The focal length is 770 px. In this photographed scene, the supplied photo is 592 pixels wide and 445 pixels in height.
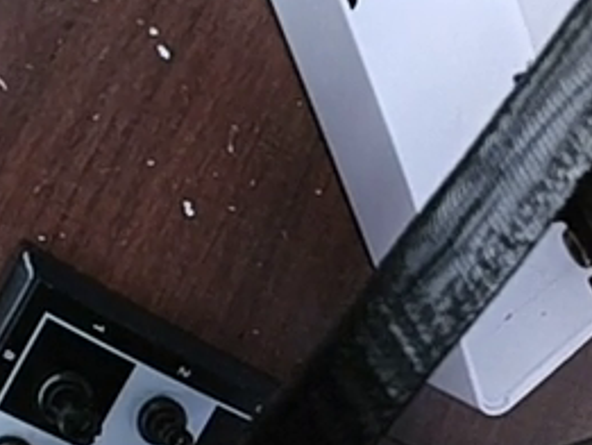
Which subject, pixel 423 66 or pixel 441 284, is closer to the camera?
pixel 441 284

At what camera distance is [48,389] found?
8.36 inches

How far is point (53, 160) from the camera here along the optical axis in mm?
223

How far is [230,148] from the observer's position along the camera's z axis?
0.249 m

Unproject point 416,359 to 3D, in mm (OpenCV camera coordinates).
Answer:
(10, 12, 66)

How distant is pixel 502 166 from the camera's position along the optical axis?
6.4cm

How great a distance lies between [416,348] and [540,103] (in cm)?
2.4

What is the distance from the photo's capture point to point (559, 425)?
347 millimetres

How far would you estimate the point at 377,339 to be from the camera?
0.219ft

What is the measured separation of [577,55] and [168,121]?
0.620ft

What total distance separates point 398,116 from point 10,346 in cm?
15.3

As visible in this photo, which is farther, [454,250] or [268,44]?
[268,44]

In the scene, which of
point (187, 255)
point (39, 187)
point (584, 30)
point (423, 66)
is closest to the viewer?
point (584, 30)

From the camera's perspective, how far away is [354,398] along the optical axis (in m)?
0.067

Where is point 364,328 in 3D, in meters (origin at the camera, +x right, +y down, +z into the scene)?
(0.006, 0.009, 0.067)

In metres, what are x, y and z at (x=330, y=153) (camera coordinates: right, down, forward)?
(0.012, -0.024, 0.266)

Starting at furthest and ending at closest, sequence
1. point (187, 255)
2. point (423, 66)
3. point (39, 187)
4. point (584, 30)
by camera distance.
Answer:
point (423, 66), point (187, 255), point (39, 187), point (584, 30)

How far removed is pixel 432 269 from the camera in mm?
65

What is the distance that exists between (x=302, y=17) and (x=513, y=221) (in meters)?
0.184

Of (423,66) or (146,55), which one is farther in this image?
(423,66)

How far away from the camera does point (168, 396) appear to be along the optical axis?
0.234 metres

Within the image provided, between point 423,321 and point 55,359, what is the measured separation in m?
0.173
